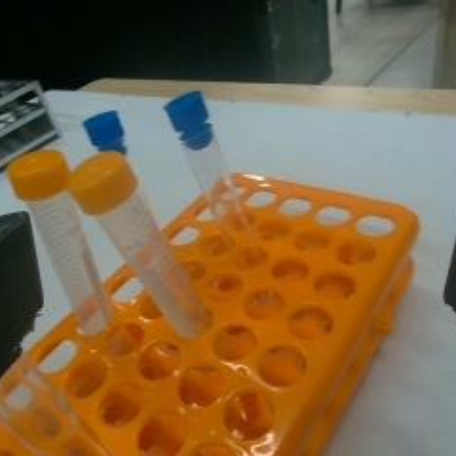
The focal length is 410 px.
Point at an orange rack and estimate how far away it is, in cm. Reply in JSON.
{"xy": [242, 390], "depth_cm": 15.1}
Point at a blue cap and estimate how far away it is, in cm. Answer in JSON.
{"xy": [101, 126], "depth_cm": 17.7}
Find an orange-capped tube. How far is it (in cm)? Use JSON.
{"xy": [101, 183], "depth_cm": 12.6}
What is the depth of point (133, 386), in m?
0.162
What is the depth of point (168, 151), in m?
0.429
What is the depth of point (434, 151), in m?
0.322
